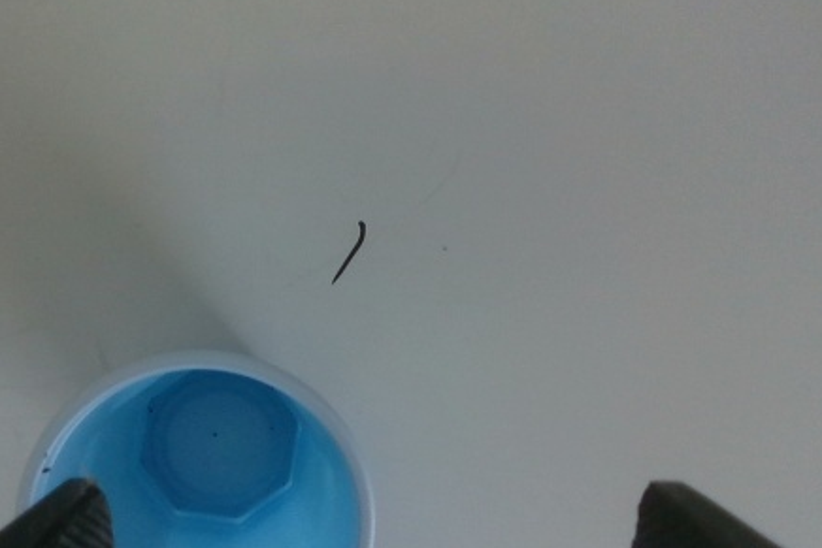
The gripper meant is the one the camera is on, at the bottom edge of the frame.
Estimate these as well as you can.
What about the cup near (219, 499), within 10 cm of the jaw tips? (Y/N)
N
